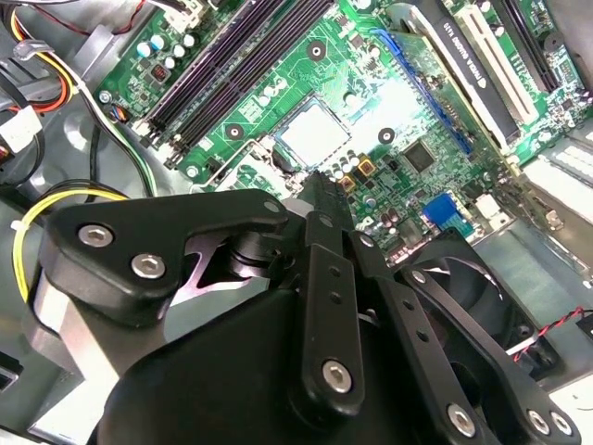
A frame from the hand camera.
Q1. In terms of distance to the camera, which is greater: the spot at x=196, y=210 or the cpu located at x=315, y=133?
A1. The cpu located at x=315, y=133

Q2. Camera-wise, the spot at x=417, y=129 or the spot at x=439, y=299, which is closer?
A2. The spot at x=439, y=299

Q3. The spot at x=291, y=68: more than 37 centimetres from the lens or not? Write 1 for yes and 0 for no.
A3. 0

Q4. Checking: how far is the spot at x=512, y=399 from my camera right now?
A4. 8.5 centimetres

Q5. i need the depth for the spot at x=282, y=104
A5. 24.5 centimetres

